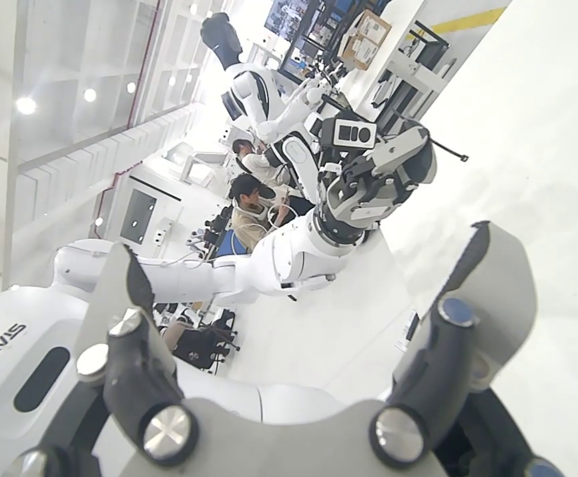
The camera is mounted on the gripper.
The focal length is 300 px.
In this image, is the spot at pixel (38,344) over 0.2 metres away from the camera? yes
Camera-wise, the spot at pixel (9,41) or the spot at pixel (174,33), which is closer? the spot at pixel (9,41)
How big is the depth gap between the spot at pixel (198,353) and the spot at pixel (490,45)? 2.81 metres
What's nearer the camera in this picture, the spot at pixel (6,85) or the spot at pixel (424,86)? the spot at pixel (424,86)
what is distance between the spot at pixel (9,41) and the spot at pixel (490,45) 3.45 metres
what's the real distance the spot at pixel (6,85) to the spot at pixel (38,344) 3.40 metres
